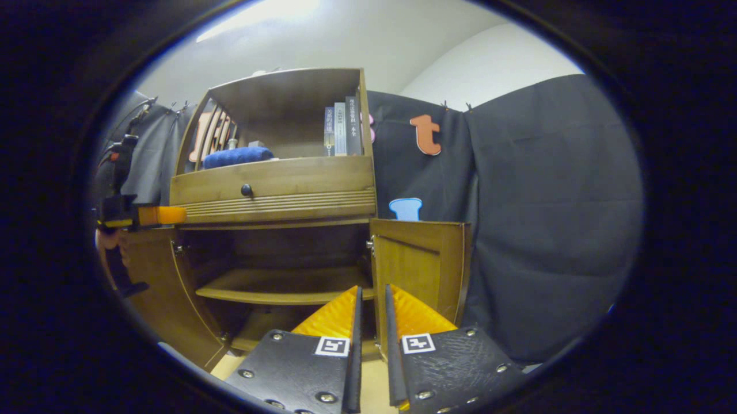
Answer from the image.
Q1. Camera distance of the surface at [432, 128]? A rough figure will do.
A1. Roughly 92 cm from the viewpoint.

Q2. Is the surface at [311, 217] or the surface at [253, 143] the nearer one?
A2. The closer one is the surface at [311, 217].

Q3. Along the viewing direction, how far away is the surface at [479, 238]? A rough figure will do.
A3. 89 cm.

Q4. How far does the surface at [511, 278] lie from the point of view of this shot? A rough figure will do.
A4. Roughly 67 cm.

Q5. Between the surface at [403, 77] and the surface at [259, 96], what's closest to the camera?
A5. That would be the surface at [259, 96].

